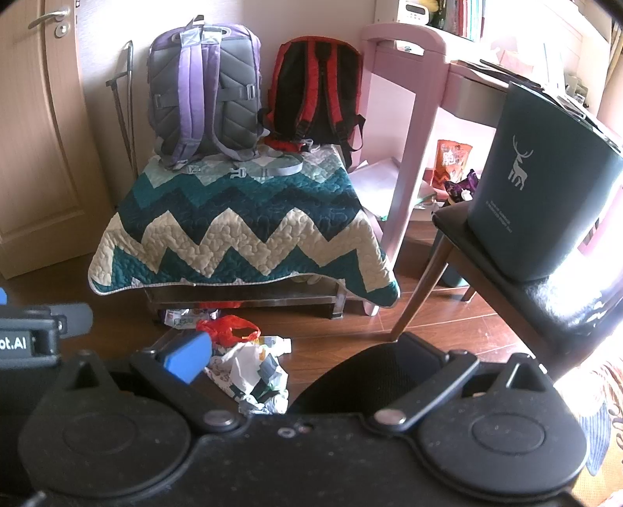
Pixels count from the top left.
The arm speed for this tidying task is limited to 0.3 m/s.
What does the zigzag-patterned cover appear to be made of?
It appears to be made of quilted fabric.
Is the surface at x=83, y=215 or is the surface at x=411, y=176 the farther one from the camera?
surface at x=83, y=215
Determine whether the surface at x=75, y=238 is positioned farther from the camera than the surface at x=163, y=378. (yes/no)
yes
depth of the surface at x=483, y=252
Measure in centimeters.
48.1
Identify whichever of the chair seen at x=492, y=278 and the dark bin seen at x=546, y=194 lies farther from the camera.
chair
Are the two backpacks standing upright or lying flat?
Standing upright
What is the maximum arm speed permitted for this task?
0.3 m/s
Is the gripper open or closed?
The gripper is open.
